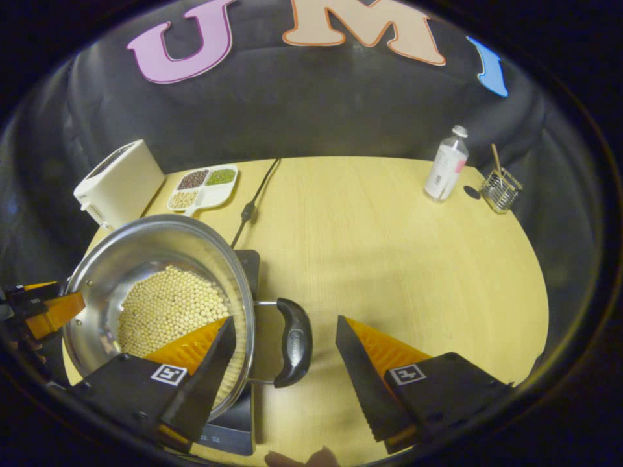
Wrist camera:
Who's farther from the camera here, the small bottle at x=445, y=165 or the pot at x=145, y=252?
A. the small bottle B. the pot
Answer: A. the small bottle
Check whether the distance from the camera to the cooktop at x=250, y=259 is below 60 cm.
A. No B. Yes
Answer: B. Yes
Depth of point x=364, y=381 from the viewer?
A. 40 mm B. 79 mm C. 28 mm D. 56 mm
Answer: B. 79 mm
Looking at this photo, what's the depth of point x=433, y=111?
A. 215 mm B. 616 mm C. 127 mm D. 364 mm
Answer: D. 364 mm
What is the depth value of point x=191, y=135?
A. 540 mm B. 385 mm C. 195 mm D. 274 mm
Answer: B. 385 mm
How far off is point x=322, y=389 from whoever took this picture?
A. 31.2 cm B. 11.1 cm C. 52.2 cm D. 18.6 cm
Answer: D. 18.6 cm
